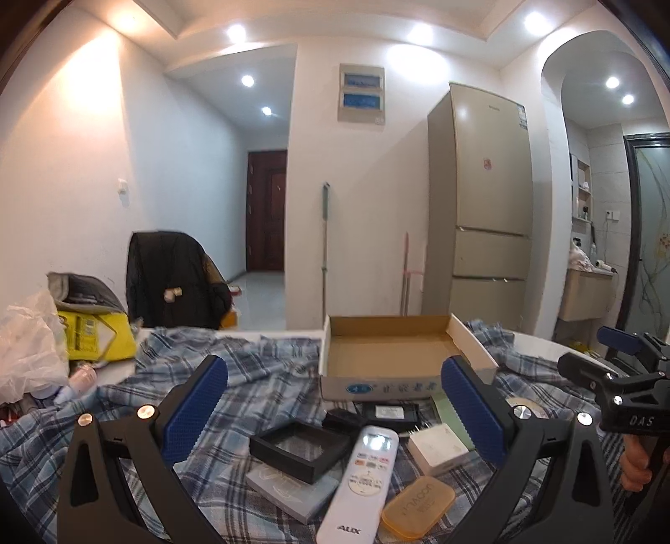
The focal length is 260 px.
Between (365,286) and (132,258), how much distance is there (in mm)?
1475

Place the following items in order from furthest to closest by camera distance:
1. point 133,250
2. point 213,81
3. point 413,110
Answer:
point 213,81
point 413,110
point 133,250

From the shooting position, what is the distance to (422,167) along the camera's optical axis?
155.3cm

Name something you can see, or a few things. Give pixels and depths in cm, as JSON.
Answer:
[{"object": "empty cardboard box", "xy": [394, 356], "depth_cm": 40.3}, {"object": "plaid cloth", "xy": [260, 377], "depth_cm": 34.0}]

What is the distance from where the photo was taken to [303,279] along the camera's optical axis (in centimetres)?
172.5

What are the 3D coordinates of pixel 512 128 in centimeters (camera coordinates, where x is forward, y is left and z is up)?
(100.0, -100.2, 87.1)

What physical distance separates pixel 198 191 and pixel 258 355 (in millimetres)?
2889

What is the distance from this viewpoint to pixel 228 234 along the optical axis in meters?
3.564

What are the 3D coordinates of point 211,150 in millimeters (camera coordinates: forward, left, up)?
(2702, 1584, 1682)

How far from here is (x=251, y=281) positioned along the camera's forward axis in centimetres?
386.2

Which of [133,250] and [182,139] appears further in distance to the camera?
[182,139]

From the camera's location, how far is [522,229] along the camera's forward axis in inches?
44.84

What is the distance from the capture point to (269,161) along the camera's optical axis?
13.096 ft

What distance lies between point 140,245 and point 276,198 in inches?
128.10

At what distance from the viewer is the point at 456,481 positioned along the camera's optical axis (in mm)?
167

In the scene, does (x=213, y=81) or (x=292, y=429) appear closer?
(x=292, y=429)

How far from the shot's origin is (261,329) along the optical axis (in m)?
2.245

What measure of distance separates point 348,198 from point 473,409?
1.654 m
